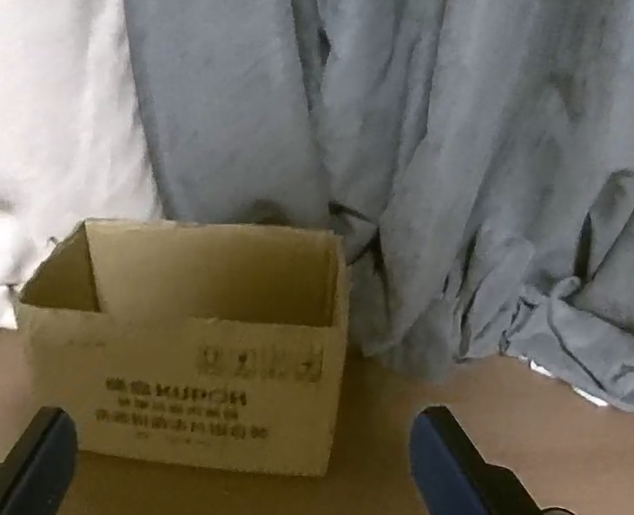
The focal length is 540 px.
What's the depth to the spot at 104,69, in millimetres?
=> 400 mm
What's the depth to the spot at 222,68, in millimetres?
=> 399 mm
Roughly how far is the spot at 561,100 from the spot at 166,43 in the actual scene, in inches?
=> 13.5 in
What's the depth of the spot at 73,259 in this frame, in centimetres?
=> 42.9 cm
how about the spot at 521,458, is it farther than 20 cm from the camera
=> Yep
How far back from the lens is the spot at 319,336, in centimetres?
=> 32.8 cm
